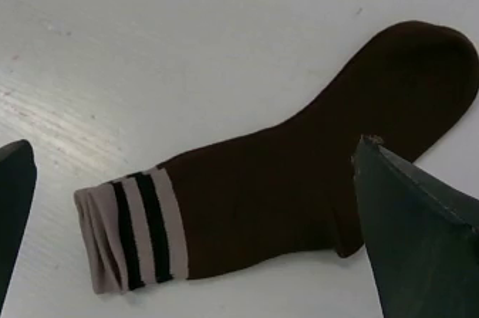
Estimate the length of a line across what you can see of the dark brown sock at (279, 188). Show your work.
Physical size: about 29.7 cm
Edge pixels: (94, 286), (478, 84)
Apparent size = sqrt((478 - 94)^2 + (286 - 84)^2) = 434 px
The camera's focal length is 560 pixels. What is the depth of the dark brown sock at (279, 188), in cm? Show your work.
Depth = focal length * physical size / apparent size = 560 * 29.7 / 434 = 38.3 cm
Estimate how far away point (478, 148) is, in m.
0.398
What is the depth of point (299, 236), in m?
0.361
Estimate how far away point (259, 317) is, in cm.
35.3
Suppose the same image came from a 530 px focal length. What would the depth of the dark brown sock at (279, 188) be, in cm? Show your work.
Depth = focal length * physical size / apparent size = 530 * 29.7 / 434 = 36.3 cm
